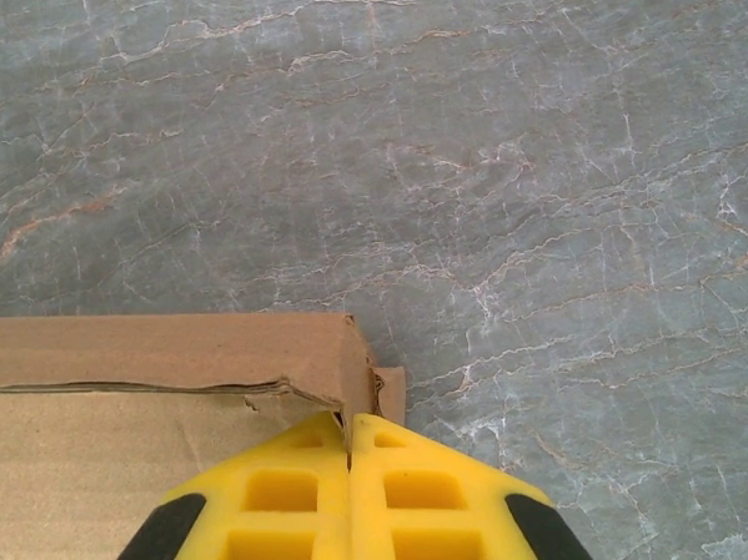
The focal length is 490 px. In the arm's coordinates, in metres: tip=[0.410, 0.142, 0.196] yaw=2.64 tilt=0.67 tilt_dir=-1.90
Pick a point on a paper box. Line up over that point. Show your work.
Paper box: pixel (99, 460)
Going straight down, the gripper lands at: (398, 386)
Offset right in the image ~ -0.093 m
Offset up in the image ~ -0.018 m
Image right, in the arm's axes = (cos(yaw), sin(yaw)) = (cos(2.64), sin(2.64)) = (-0.877, 0.481)
Image up, in the arm's axes = (-sin(yaw), cos(yaw)) = (-0.481, -0.877)
Move = offset right * image right + offset up * image up = -0.093 * (-0.877, 0.481) + (-0.018) * (-0.481, -0.877) = (0.090, -0.029) m
New position = tip + move = (0.410, 0.142) + (0.090, -0.029) = (0.500, 0.113) m
Length of the move = sqrt(0.090**2 + (-0.029)**2) = 0.095 m
Lined up before the move (within 0.02 m)? 0.095 >= 0.02, so no
